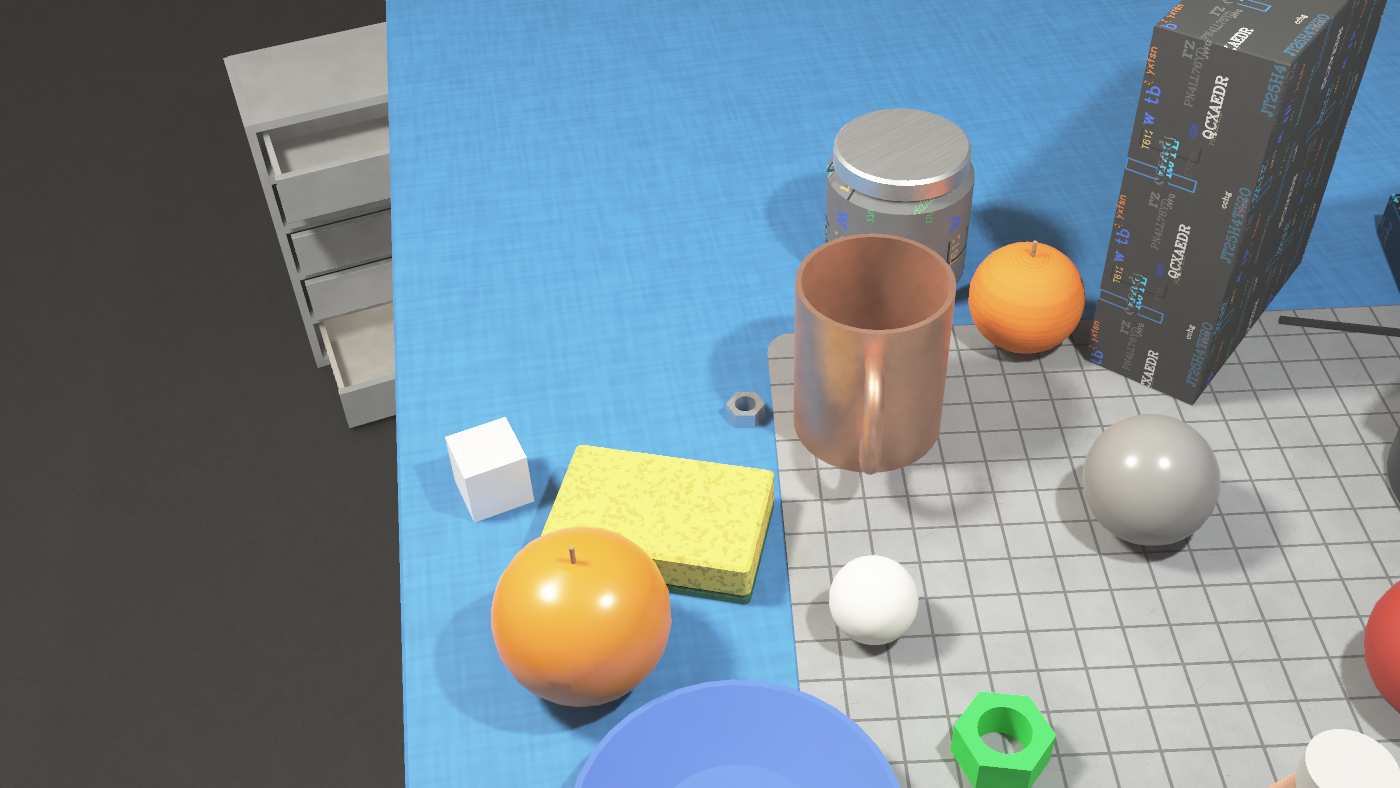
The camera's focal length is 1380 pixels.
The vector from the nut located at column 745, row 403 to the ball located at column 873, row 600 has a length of 18.5 centimeters.
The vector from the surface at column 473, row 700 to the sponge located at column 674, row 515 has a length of 13.5 centimeters.
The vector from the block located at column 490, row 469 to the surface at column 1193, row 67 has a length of 40.4 centimeters.
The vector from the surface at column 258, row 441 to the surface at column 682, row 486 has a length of 144.7 centimeters.
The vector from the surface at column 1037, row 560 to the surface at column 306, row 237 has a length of 148.8 centimeters.
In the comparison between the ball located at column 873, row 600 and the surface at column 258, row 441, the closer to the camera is the ball located at column 873, row 600.
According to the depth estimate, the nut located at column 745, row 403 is 79.8 centimeters from the camera.
